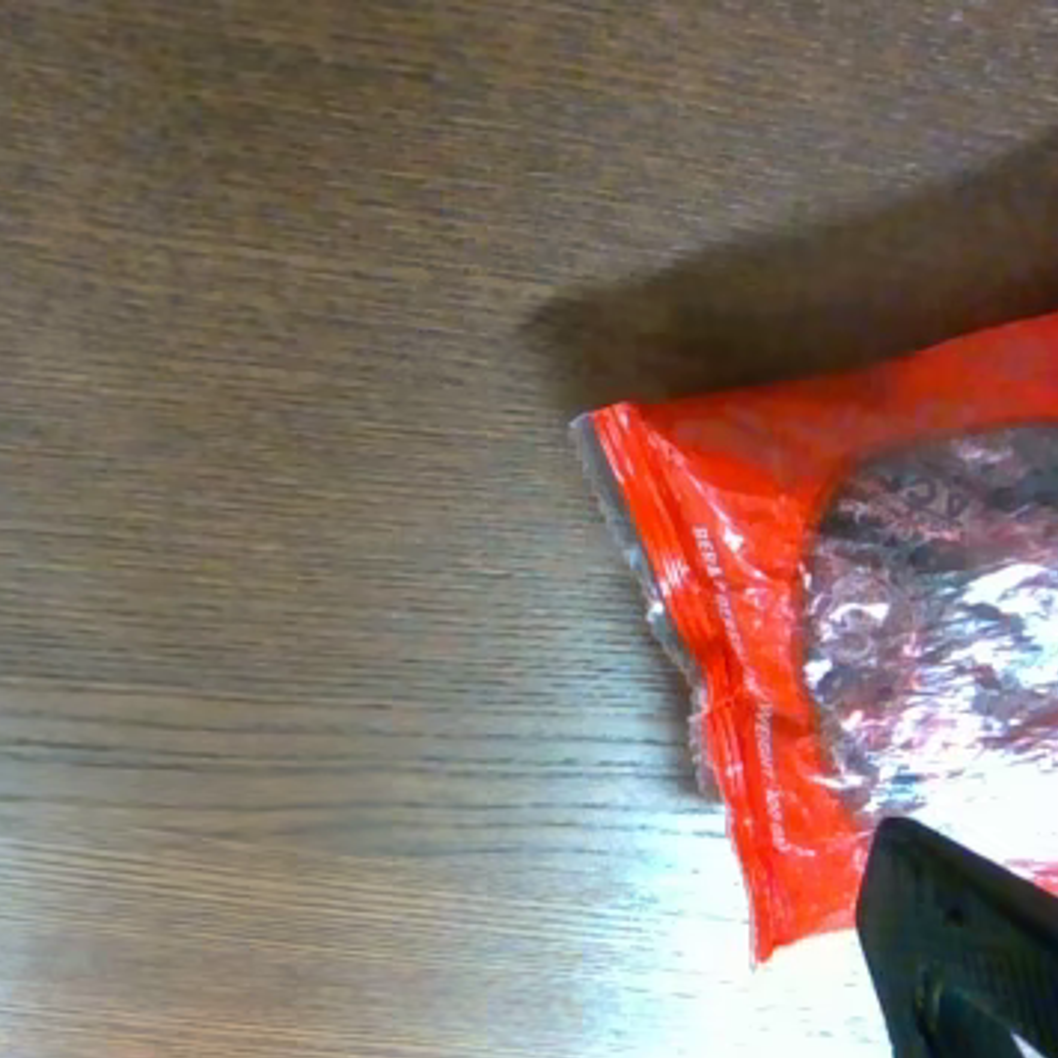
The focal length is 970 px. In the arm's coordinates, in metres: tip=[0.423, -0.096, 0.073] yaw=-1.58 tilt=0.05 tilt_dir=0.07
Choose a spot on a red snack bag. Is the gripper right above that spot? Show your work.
Red snack bag: pixel (982, 545)
Spot straight below the gripper: (391, 546)
Error right in the picture ~ 0.078 m
Error up in the picture ~ 0.019 m
Picture right, in the arm's axes = (cos(yaw), sin(yaw)) = (cos(-1.58), sin(-1.58)) = (-0.009, -1.000)
Picture up, in the arm's axes = (-sin(yaw), cos(yaw)) = (1.000, -0.009)
Move = error right * picture right + error up * picture up = 0.078 * (-0.009, -1.000) + 0.019 * (1.000, -0.009) = (0.018, -0.078) m
Goal = tip + move = (0.423, -0.096) + (0.018, -0.078) = (0.441, -0.174) m
Distance to move = sqrt(0.018**2 + (-0.078)**2) = 0.080 m
Lined up (within 0.02 m)? 0.080 >= 0.02, so no
